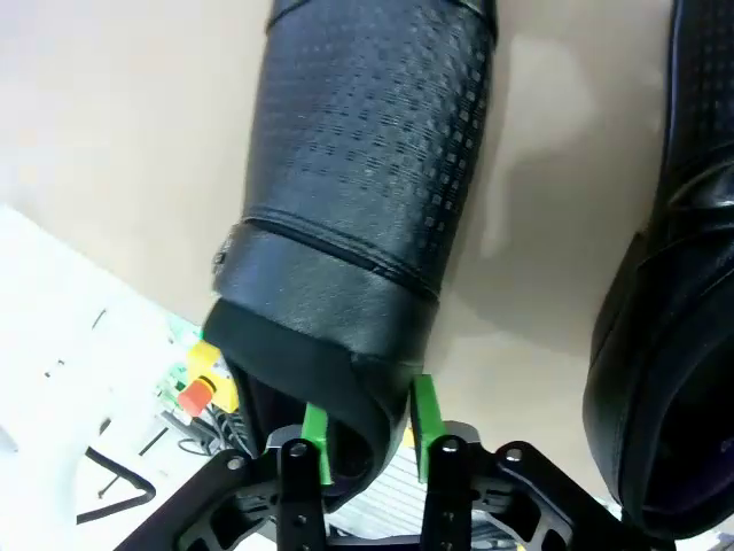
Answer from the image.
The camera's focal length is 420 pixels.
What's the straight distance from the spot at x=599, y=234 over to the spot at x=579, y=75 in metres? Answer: 0.064
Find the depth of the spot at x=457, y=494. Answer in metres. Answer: 0.090
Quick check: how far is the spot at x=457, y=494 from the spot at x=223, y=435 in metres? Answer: 0.625
